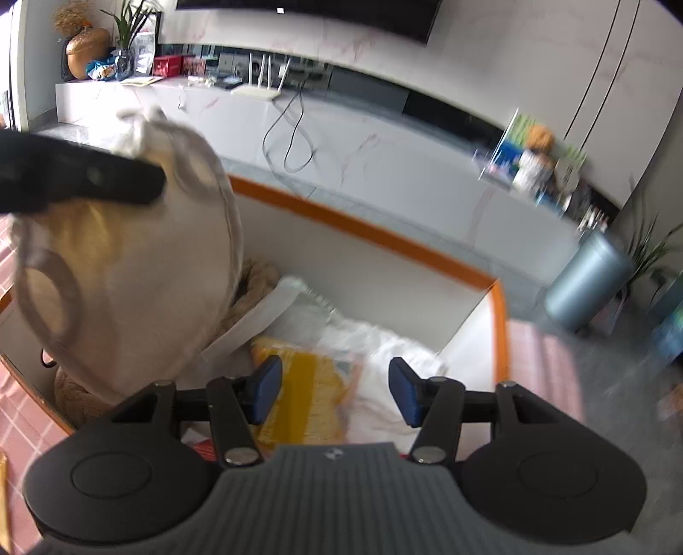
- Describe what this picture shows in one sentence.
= A black gripper is in front of an open white box with an orange rim that holds a yellow packet and other items, with a pale marbled wall and a long low shelf in the background.
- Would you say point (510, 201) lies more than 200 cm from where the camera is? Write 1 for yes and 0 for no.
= 0
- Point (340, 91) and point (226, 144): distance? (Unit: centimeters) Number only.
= 55.8
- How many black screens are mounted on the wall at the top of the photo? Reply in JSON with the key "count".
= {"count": 1}
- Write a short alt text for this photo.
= Robot gripper at an open box of mixed items in a living room.
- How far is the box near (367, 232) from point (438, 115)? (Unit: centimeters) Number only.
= 126.0
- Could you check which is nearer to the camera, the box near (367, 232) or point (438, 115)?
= box near (367, 232)
